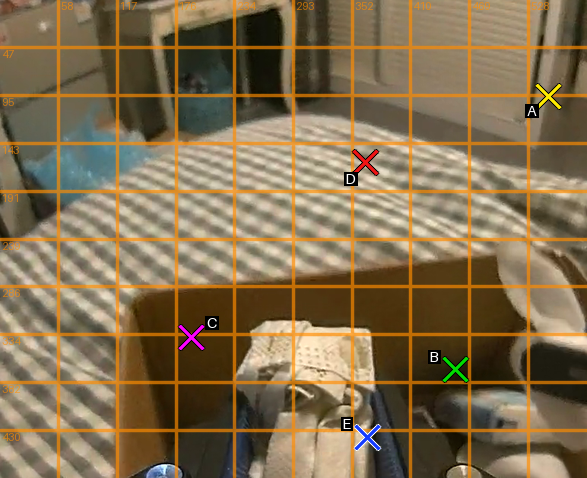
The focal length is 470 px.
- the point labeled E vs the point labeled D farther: The point labeled D
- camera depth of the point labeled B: 256 mm
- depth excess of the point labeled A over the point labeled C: 1641 mm
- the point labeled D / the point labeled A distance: 1849 mm
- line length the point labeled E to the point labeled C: 114 mm
